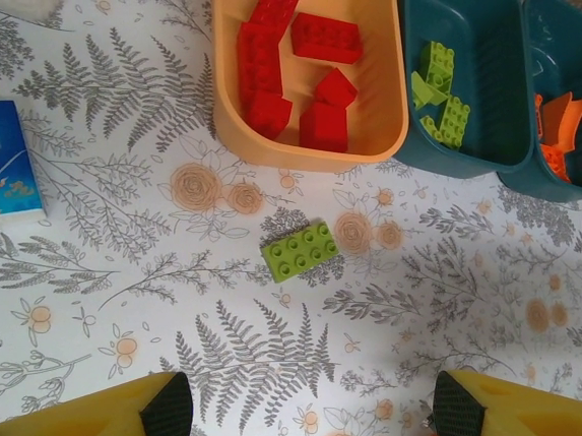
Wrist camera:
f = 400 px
Question: Which side of the lime green brick at (x=300, y=250), right or left in the camera view, faces away from the blue packet at (x=2, y=163)?
Answer: right

Question: If this photo were printed on thin paper and held up to a light, would the blue packet at (x=2, y=163) look to the right or left of the lime green brick at (x=300, y=250) when seen from the back?
Answer: right

